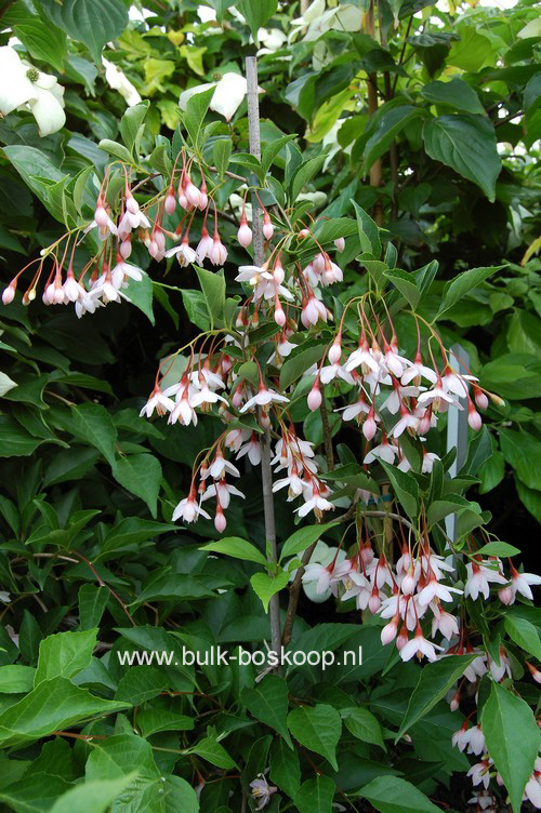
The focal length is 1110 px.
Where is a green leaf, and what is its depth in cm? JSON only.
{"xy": [433, 688], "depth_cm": 83.0}
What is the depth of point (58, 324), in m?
1.145
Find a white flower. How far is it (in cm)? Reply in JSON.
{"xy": [221, 95], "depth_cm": 110.4}
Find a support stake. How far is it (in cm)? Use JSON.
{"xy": [259, 260], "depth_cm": 91.2}
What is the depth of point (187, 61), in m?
1.482
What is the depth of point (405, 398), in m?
0.857
